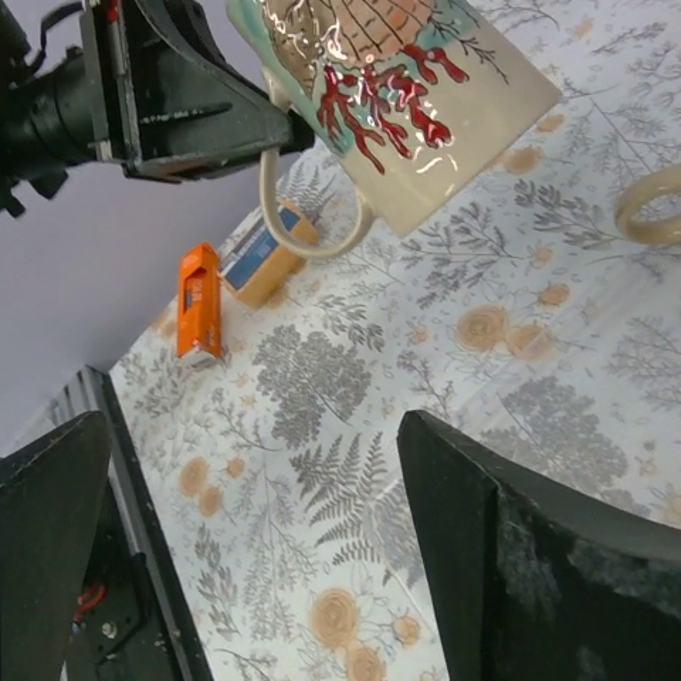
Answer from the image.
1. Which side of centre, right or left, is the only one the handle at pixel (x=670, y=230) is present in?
Right.
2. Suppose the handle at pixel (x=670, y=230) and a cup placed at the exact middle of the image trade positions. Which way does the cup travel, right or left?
Right.
